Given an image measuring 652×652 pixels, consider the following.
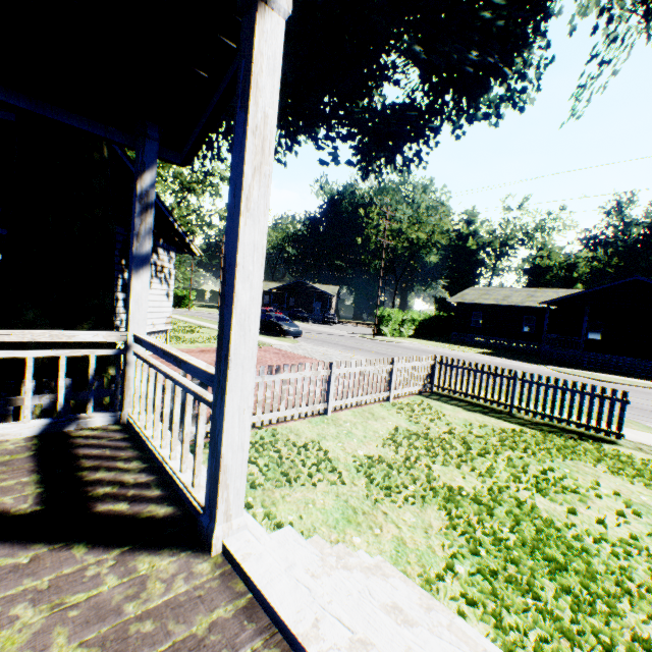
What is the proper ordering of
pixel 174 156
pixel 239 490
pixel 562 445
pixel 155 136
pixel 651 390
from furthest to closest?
pixel 651 390 > pixel 562 445 > pixel 174 156 > pixel 155 136 > pixel 239 490

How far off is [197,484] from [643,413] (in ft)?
48.4

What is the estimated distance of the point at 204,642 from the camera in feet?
5.01

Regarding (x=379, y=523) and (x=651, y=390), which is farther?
(x=651, y=390)

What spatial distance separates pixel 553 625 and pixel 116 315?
12.2m

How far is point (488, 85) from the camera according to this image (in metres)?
8.11

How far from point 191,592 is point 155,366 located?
2.04 m

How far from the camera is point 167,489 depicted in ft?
8.76

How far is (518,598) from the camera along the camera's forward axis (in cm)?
313

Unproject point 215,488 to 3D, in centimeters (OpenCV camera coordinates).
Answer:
(-70, 103, 208)

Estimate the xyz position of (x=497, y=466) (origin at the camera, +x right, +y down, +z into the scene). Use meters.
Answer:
(3.07, 2.50, 5.83)

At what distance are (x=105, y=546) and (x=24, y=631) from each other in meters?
0.53

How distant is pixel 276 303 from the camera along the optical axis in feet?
204

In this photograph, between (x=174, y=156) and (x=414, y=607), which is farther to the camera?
(x=174, y=156)

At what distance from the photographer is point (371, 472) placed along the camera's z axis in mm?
5289

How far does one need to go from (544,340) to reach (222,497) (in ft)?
100

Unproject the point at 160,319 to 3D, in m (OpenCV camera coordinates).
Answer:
(-6.80, -0.27, 13.40)

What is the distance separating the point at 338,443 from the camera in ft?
20.2

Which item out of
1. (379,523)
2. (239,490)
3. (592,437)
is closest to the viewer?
(239,490)

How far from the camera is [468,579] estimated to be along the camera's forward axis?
321 centimetres

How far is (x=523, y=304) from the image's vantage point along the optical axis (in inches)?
1232

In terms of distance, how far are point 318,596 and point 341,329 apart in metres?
37.0

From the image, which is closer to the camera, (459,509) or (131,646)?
(131,646)
